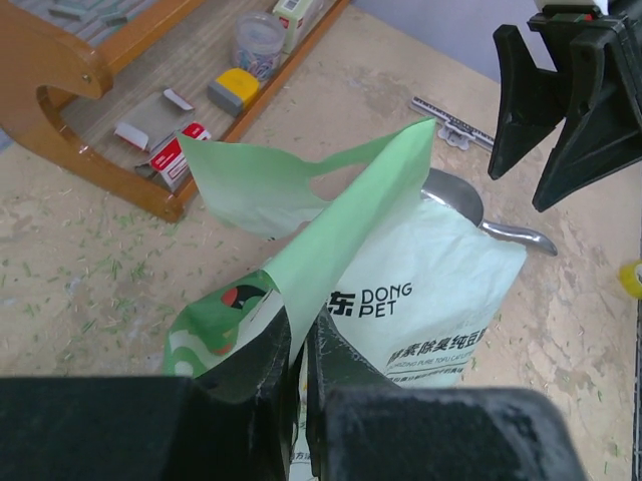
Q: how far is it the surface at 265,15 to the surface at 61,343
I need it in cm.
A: 41.1
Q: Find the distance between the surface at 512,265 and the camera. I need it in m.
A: 0.234
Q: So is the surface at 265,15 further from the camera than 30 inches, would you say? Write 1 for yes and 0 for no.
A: 0
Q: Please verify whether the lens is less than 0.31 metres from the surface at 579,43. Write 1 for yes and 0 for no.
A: 1
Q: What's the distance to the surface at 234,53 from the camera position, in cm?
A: 47.3
